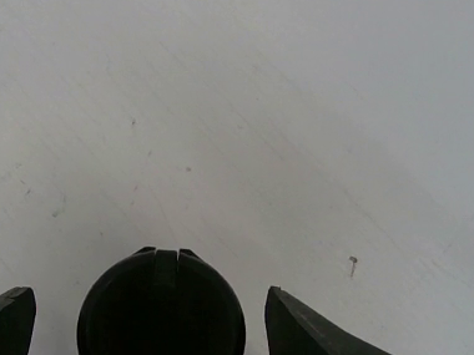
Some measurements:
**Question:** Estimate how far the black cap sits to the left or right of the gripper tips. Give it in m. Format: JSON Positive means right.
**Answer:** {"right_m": 0.005}

